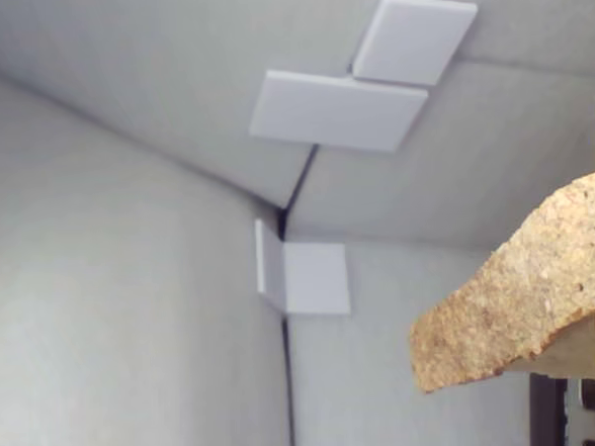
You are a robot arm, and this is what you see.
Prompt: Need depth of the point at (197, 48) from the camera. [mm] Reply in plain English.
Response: The point at (197, 48) appears at a camera distance of 574 millimetres.

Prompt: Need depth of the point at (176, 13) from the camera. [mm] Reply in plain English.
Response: The point at (176, 13) appears at a camera distance of 546 millimetres.

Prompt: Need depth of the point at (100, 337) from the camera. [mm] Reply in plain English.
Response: The point at (100, 337) appears at a camera distance of 541 millimetres.

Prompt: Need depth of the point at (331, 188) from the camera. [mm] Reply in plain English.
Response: The point at (331, 188) appears at a camera distance of 721 millimetres.

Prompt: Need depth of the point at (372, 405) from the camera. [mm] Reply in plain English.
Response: The point at (372, 405) appears at a camera distance of 708 millimetres.

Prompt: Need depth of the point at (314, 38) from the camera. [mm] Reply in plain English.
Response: The point at (314, 38) appears at a camera distance of 564 millimetres.

